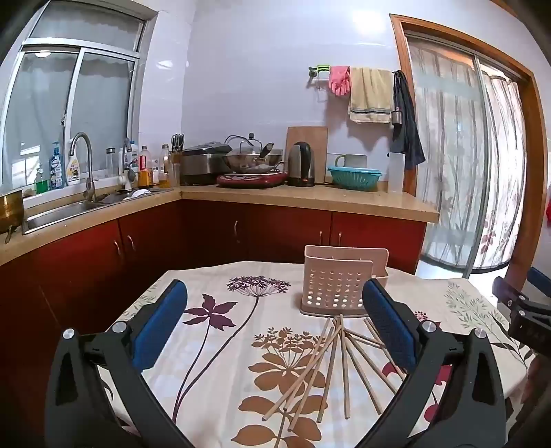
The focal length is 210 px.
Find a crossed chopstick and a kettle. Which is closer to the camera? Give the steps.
Crossed chopstick: at (349, 338), depth: about 36.0 cm
Kettle: at (301, 156), depth: about 101.5 cm
Compare the depths: 36.0 < 101.5
Closer to the camera: crossed chopstick
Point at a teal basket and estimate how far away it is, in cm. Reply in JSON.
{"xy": [364, 179], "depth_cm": 95.7}
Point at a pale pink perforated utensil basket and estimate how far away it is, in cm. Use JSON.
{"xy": [335, 273], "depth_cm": 39.8}
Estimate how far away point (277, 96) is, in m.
1.238
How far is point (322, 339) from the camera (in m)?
0.365
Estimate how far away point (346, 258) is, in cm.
44.8
